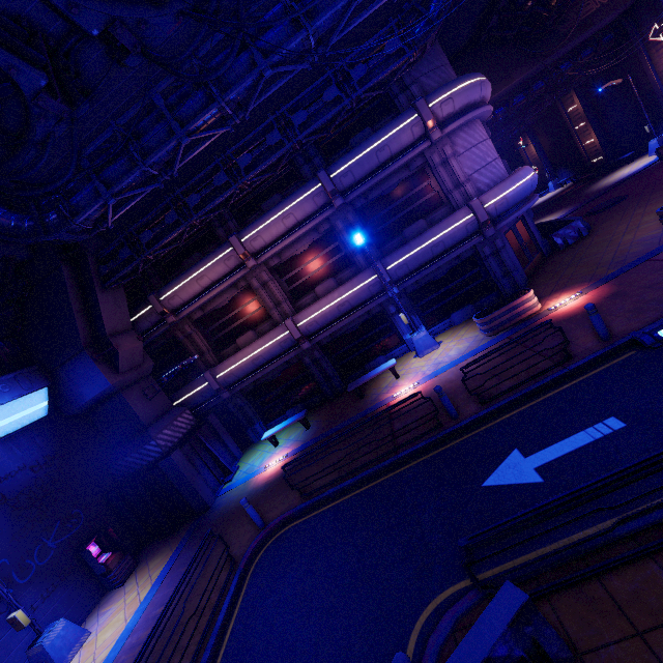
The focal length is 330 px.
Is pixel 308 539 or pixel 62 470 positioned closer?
pixel 308 539

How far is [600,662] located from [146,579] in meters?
13.2

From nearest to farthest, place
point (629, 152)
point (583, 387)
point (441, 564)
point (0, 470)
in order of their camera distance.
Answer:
point (441, 564), point (583, 387), point (0, 470), point (629, 152)

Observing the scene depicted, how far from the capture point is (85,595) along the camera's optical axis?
11.9 metres

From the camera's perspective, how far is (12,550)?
427 inches

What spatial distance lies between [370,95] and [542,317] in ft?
33.7

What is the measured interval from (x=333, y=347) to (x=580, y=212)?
61.7ft

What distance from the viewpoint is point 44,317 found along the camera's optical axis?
13.2 metres

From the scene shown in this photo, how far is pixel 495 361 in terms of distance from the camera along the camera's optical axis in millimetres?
10977

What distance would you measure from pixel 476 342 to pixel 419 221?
6208mm

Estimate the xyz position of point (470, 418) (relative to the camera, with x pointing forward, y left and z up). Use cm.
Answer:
(902, -379, -235)

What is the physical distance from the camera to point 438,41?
16.2 meters

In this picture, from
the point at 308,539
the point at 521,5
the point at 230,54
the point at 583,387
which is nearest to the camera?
the point at 230,54

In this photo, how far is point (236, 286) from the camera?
667 inches

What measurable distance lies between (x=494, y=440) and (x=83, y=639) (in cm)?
1368

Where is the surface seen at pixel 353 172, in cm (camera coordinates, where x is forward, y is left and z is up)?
(1438, -97, 690)

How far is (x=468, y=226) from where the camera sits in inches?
567

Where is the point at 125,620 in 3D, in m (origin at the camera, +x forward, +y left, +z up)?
(10.02, 6.21, -8.72)

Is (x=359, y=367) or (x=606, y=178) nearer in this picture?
(x=359, y=367)

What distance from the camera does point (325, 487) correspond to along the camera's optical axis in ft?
33.2

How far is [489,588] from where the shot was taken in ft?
15.2

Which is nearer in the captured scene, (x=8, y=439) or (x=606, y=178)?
(x=8, y=439)

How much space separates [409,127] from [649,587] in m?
15.2
